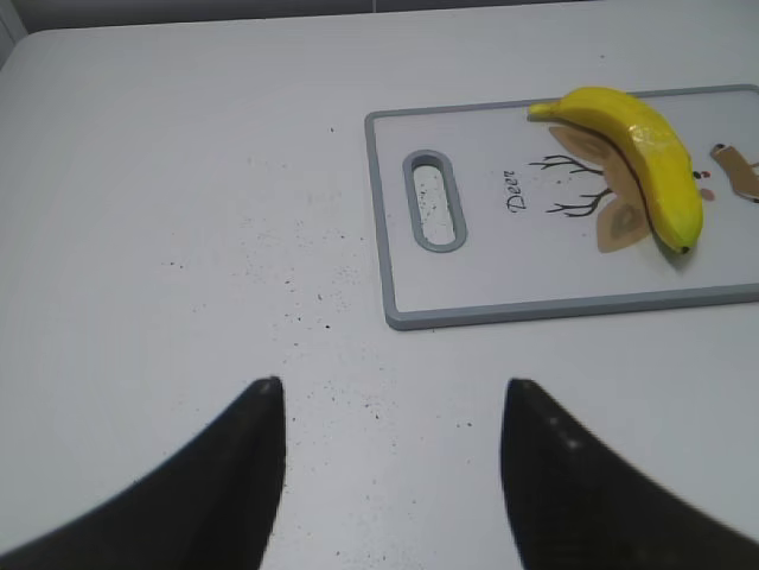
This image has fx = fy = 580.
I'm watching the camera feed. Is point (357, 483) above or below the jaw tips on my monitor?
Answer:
Below.
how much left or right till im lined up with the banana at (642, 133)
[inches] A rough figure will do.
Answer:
8 inches right.
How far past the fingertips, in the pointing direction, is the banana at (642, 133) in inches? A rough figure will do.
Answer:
14 inches.
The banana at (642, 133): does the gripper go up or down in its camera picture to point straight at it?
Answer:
Up.
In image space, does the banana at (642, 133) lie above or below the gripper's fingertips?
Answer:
Above.
